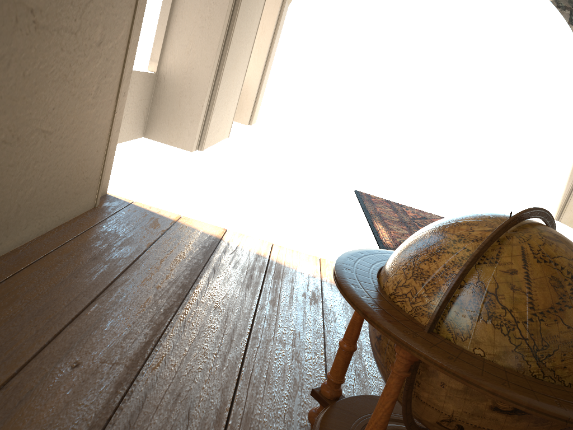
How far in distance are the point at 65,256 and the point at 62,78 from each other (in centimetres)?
124

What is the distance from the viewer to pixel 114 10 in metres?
3.86

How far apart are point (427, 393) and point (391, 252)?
868 millimetres

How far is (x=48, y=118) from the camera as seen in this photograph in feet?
11.0

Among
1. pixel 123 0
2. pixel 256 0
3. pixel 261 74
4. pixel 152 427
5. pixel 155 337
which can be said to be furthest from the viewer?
pixel 261 74

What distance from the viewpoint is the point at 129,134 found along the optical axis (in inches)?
320

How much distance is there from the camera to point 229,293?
3.79 meters

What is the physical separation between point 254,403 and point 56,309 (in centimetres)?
128

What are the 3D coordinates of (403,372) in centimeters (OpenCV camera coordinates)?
(37, 47, 158)

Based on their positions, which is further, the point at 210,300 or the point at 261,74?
the point at 261,74

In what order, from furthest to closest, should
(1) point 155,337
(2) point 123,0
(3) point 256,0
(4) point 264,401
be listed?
1. (3) point 256,0
2. (2) point 123,0
3. (1) point 155,337
4. (4) point 264,401

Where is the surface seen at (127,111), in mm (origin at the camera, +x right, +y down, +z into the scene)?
(-2466, -1768, 7714)

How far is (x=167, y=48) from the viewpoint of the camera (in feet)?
27.8

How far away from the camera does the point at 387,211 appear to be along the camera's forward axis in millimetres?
8954

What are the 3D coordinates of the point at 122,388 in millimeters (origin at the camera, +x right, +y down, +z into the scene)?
(-795, 793, 2411)

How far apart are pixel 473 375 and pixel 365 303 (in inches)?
16.3

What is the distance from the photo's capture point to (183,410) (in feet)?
7.84

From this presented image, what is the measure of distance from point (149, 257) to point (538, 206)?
18.1 meters

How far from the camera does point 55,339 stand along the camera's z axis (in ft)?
8.59

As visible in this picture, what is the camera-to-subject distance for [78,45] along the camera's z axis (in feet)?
11.3

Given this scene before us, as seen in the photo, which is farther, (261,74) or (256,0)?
(261,74)

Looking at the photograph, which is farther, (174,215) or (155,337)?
(174,215)

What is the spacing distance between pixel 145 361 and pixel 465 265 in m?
1.83
